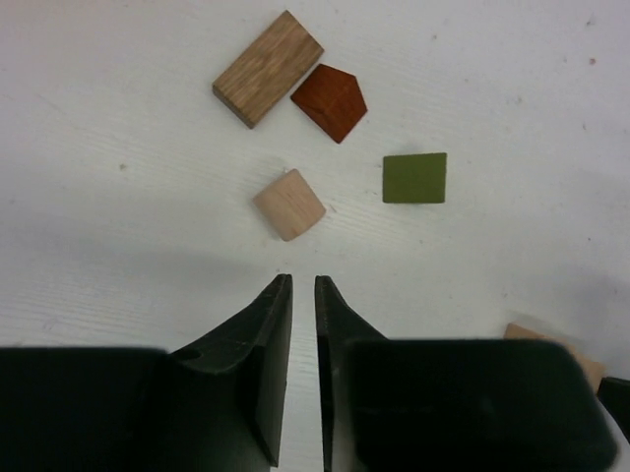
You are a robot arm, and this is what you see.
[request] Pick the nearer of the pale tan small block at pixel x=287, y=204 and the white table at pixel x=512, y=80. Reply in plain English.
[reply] It's the pale tan small block.
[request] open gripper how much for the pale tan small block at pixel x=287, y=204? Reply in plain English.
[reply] 3cm wide.
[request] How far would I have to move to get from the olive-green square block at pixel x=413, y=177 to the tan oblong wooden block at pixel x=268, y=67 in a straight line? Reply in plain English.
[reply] ~10cm
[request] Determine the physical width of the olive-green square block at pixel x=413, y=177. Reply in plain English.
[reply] Maybe 4cm.
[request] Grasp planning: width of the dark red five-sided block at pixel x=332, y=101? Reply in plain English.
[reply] My estimate is 4cm.
